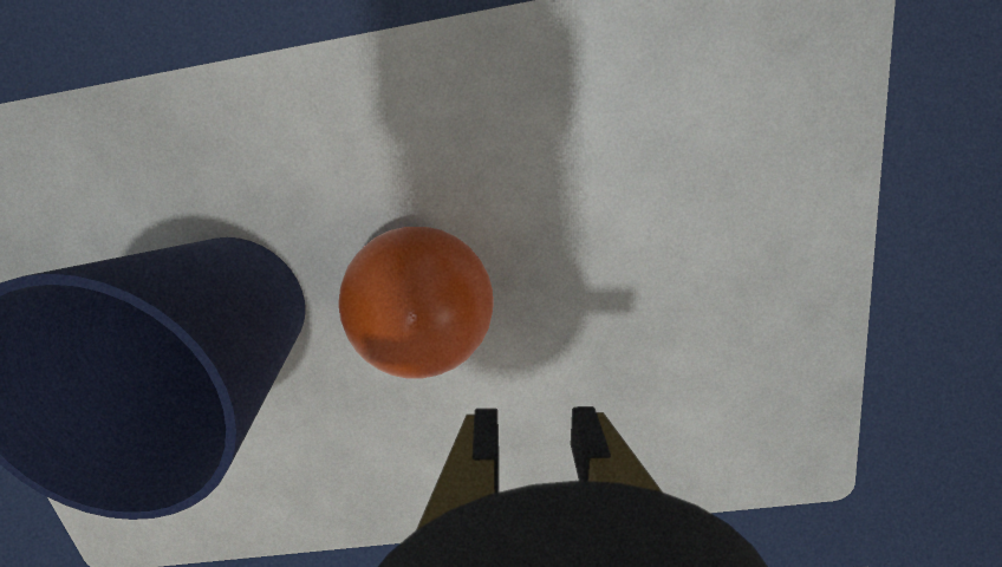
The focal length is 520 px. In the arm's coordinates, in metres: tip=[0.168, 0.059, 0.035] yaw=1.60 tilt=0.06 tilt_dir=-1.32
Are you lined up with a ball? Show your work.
Ball: at (415, 302)
Spot straight below the gripper: (529, 281)
Gap right in the picture ≈ -0.038 m
Gap up in the picture ≈ 0.012 m (measured parallel to the ground, though from here the point appears below the landing spot)
Picture right, in the arm's axes = (cos(yaw), sin(yaw)) = (cos(1.60), sin(1.60)) = (-0.029, 1.000)
Picture up, in the arm's axes = (-sin(yaw), cos(yaw)) = (-1.000, -0.029)
Move = gap right × picture right + gap up × picture up = -0.038 × (-0.029, 1.000) + 0.012 × (-1.000, -0.029) = (-0.011, -0.038) m
New position = tip + move = (0.168, 0.059) + (-0.011, -0.038) = (0.157, 0.021) m
Length of the move = √((-0.011)² + (-0.038)²) = 0.040 m
Lined up (within 0.02 m)? 0.040 ≥ 0.02, so no
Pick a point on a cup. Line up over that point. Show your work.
Cup: at (132, 382)
Spot straight below the gripper: (529, 281)
Gap right in the picture ≈ -0.153 m
Gap up in the picture ≈ -0.029 m
Picture right, in the arm's axes = (cos(yaw), sin(yaw)) = (cos(1.60), sin(1.60)) = (-0.029, 1.000)
Picture up, in the arm's axes = (-sin(yaw), cos(yaw)) = (-1.000, -0.029)
Move = gap right × picture right + gap up × picture up = -0.153 × (-0.029, 1.000) + (-0.029) × (-1.000, -0.029) = (0.033, -0.152) m
New position = tip + move = (0.168, 0.059) + (0.033, -0.152) = (0.201, -0.093) m
Length of the move = √(0.033² + (-0.152)²) = 0.156 m
Lined up before the move (within 0.02 m)? 0.156 ≥ 0.02, so no
